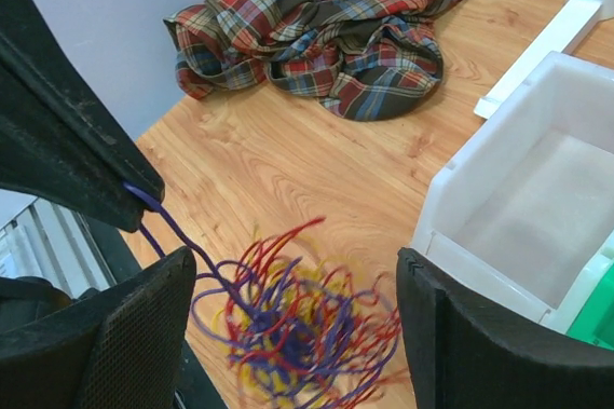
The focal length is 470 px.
**Question:** Which half of the photo, right or left, would you crop off to get rid of the white bin seen at (x=556, y=182)?
(a) right
(b) left
**Answer:** (a) right

**Question:** Which side should I shove the white bin seen at (x=556, y=182) from, right or left, so it slides out of the frame across the closer side edge?
(a) left
(b) right
**Answer:** (a) left

